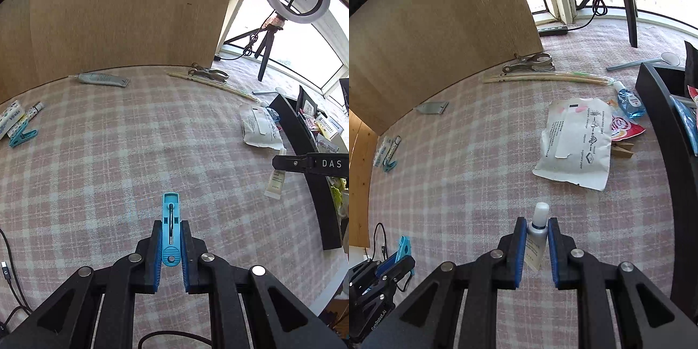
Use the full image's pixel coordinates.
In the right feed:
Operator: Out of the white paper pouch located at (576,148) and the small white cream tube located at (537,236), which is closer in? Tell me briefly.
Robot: The nearer one is the small white cream tube.
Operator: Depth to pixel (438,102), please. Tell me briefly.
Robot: It's roughly 29.6 cm from the lens.
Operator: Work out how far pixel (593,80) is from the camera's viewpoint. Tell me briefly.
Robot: Roughly 19.0 cm from the viewpoint.
